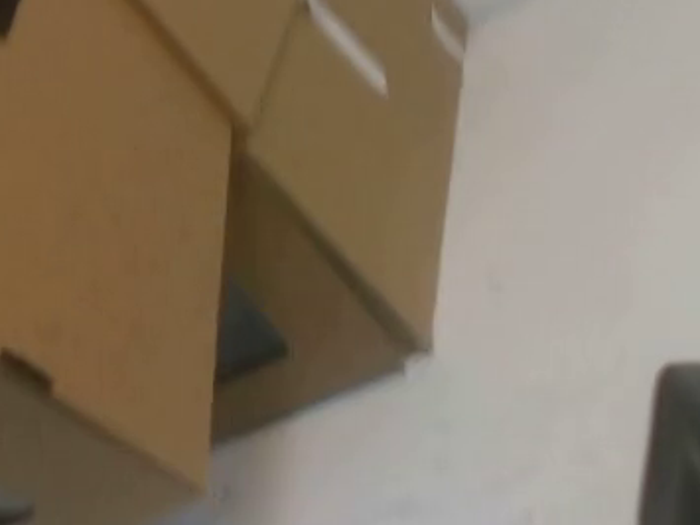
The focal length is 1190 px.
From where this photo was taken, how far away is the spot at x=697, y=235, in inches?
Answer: about 20.2 in
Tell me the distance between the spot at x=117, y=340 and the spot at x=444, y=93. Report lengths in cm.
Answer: about 42.1 cm
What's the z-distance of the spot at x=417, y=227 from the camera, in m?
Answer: about 0.613 m
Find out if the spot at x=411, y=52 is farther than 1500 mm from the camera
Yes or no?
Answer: no
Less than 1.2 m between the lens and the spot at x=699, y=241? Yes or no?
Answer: yes
